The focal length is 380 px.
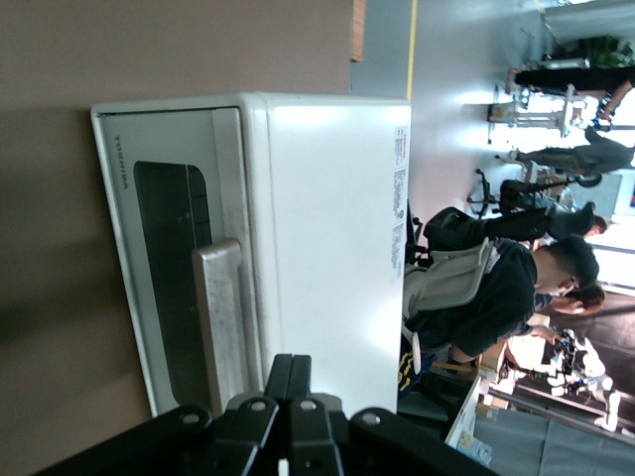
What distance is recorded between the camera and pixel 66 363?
0.339 m

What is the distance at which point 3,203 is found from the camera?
0.285m

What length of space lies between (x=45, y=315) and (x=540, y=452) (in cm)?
257.7

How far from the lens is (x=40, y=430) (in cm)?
33.0

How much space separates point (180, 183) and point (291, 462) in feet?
0.789

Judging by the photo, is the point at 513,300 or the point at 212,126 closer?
the point at 212,126

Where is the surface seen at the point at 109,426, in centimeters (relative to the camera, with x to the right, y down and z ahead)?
(-21.4, 19.0, 38.1)

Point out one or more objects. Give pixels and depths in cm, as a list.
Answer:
- oven door (164,247): 31.8 cm

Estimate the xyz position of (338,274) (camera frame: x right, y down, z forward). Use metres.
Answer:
(0.013, 0.027, 0.294)

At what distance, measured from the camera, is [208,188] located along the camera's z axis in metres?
0.236

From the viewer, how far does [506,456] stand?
218.9cm

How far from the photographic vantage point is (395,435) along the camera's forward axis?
0.094 meters

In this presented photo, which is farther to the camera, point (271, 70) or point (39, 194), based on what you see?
point (271, 70)

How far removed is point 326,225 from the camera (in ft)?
0.886

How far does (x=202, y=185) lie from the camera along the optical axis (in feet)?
0.873

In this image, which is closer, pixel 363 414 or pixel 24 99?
pixel 363 414

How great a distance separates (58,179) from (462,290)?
1.325 m

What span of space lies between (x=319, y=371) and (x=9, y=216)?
0.266 meters
